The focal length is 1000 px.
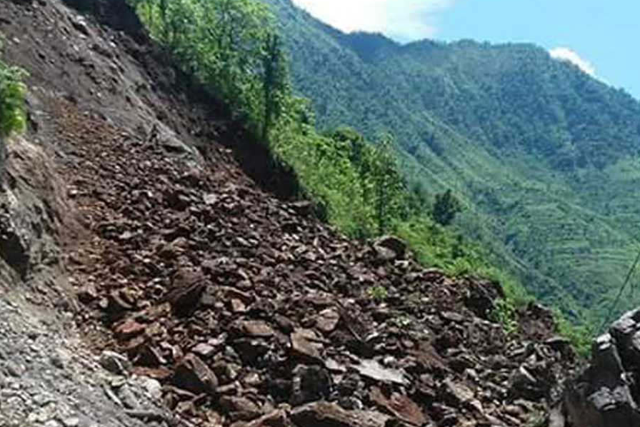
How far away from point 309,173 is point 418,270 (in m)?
17.1

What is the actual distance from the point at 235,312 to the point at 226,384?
9.10 feet

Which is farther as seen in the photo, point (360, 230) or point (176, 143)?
point (360, 230)

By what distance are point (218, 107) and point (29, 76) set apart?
15.5m

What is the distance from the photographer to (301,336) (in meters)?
23.8

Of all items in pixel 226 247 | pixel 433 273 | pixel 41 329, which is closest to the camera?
pixel 41 329

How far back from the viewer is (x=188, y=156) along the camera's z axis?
38003mm

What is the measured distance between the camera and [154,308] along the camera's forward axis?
24107mm

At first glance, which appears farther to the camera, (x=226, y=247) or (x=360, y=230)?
(x=360, y=230)

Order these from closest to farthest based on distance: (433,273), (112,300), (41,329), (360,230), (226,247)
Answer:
(41,329), (112,300), (226,247), (433,273), (360,230)

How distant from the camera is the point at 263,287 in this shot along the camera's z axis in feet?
86.6

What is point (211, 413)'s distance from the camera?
20756 mm

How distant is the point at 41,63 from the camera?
37.6m

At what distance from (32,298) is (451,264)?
1435 inches

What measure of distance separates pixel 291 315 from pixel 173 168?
35.3 ft

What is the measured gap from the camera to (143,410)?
19.1m

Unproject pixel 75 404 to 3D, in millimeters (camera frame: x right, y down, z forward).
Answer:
(-4233, 3307, 17251)

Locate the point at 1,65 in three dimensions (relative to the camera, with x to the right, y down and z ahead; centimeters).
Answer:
(-763, -354, 2415)

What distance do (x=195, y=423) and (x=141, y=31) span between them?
34.4m

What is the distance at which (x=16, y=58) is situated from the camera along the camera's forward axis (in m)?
36.3

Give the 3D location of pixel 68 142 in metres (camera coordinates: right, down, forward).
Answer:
(-8.20, -2.31, 32.74)

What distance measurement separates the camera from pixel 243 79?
53.9 metres
